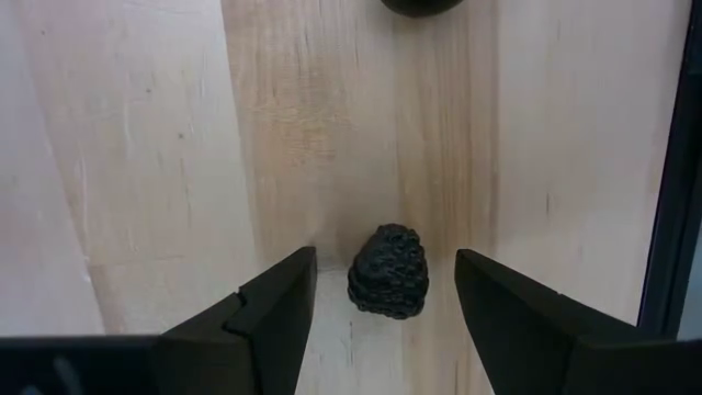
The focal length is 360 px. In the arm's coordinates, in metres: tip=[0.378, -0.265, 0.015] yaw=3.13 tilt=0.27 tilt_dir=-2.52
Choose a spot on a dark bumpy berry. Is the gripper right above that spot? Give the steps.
Dark bumpy berry: pixel (388, 273)
Where the gripper would land: (378, 252)
Offset right in the image ≈ 0.002 m
Offset up in the image ≈ -0.007 m
Image right, in the arm's axes = (cos(yaw), sin(yaw)) = (cos(3.13), sin(3.13)) = (-1.000, 0.012)
Image up, in the arm's axes = (-sin(yaw), cos(yaw)) = (-0.012, -1.000)
Move = offset right · image right + offset up · image up = 0.002 · (-1.000, 0.012) + (-0.007) · (-0.012, -1.000) = (-0.002, 0.007) m
Goal = tip + move = (0.378, -0.265) + (-0.002, 0.007) = (0.376, -0.258) m
Distance to move = √((-0.002)² + 0.007²) = 0.007 m
Lined up (within 0.02 m)? 0.007 < 0.02, so yes
